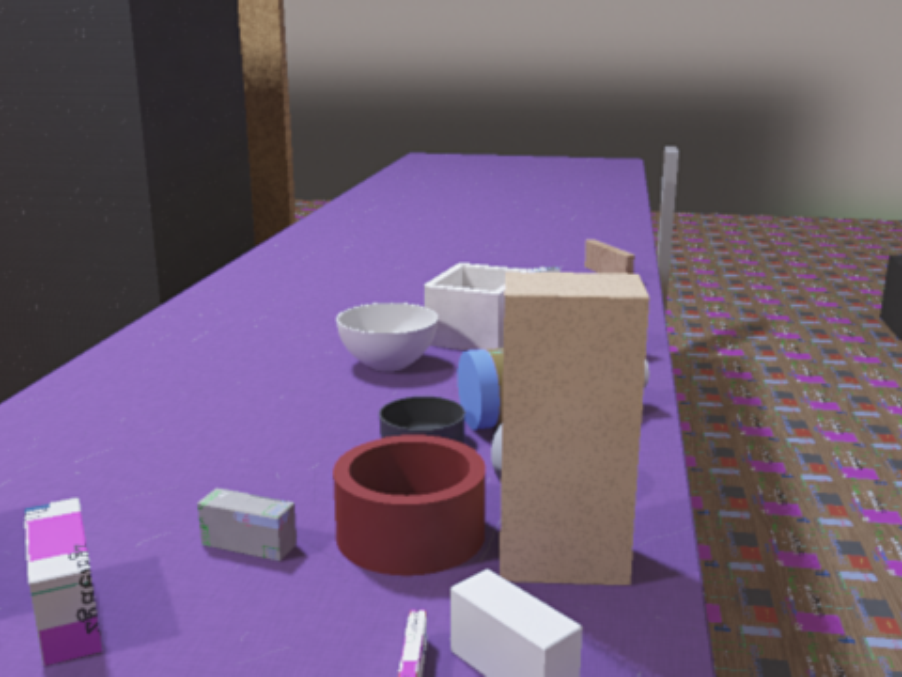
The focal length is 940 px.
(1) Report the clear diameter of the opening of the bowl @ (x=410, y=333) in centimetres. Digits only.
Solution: 9.2
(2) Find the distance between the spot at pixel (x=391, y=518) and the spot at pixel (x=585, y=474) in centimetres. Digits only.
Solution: 11.5
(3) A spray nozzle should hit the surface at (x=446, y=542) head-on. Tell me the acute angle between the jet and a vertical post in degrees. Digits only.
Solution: 90
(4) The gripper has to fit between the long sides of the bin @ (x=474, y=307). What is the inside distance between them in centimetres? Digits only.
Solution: 6.8
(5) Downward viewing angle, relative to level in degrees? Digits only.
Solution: 19
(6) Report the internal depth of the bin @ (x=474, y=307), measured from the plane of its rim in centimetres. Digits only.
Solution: 5.7
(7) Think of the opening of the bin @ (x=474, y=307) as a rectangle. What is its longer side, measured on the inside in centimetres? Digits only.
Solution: 8.7
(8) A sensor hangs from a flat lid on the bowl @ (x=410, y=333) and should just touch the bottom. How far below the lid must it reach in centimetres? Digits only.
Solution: 4.5
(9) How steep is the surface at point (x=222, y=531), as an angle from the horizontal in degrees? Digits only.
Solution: 90
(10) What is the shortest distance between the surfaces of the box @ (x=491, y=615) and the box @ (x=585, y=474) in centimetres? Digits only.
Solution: 4.8
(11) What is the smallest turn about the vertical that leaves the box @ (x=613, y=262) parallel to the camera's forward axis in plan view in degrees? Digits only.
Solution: 24
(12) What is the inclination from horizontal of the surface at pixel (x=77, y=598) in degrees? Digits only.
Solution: 90
